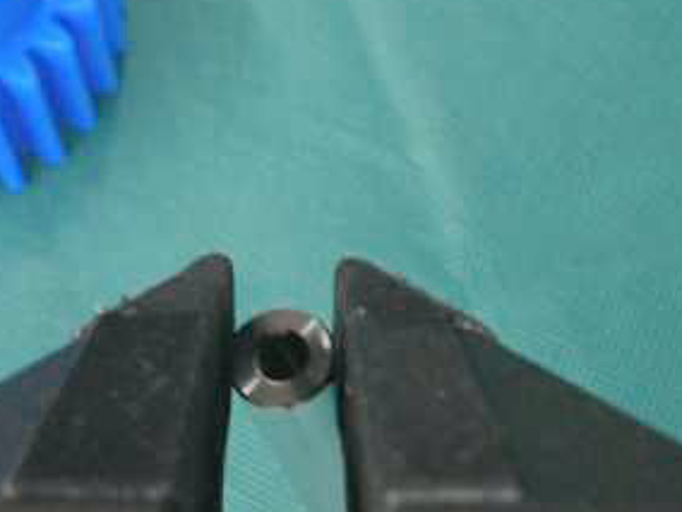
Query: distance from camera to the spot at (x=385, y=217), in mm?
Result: That's 297 mm.
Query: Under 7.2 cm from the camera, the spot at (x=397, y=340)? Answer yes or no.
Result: No
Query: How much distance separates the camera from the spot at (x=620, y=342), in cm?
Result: Depth: 28.4 cm.
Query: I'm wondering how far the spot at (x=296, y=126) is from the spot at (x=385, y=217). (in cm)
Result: roughly 2.7 cm
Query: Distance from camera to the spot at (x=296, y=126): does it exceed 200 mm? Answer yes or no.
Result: Yes
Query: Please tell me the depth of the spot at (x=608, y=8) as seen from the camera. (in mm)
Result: 317 mm or so.
